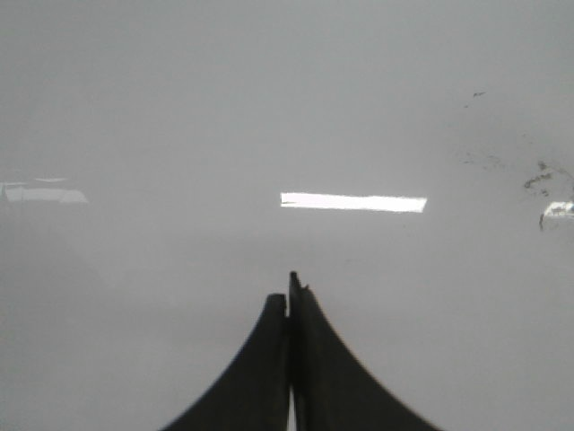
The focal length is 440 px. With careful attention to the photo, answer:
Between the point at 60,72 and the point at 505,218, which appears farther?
the point at 60,72

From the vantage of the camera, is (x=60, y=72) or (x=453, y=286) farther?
(x=60, y=72)

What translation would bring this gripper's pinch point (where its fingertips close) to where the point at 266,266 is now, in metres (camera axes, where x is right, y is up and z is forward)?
(-0.018, -0.021, 0.265)

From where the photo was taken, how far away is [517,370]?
370 mm

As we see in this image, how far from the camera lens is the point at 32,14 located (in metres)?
0.402

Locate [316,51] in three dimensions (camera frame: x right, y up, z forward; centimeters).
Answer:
(2.8, 13.3, 38.6)

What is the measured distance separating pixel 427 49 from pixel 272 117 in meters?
0.144

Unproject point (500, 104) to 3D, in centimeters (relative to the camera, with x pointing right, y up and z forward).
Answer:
(18.2, 8.5, 37.6)

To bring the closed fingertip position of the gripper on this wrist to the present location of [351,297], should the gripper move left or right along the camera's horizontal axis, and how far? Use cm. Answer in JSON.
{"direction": "right", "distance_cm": 5.4}

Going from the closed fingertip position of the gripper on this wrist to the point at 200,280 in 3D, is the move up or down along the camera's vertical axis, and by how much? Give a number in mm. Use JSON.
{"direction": "down", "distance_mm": 34}

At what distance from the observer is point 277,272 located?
1.248ft

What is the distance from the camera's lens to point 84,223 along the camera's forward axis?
393mm

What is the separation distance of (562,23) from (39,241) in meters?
0.492

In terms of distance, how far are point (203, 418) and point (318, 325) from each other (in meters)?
0.035

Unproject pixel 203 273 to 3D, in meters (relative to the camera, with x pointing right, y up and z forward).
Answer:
(-0.070, -0.059, 0.384)

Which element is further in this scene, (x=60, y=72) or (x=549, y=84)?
(x=60, y=72)

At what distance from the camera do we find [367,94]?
1.253 feet

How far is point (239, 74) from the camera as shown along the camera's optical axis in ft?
1.274

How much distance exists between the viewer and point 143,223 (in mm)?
389

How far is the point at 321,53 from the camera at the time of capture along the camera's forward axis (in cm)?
38.6

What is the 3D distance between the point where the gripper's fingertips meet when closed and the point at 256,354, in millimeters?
35

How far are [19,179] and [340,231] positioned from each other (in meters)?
0.290

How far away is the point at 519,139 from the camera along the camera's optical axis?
0.374m

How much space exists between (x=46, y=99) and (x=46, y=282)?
6.42 inches
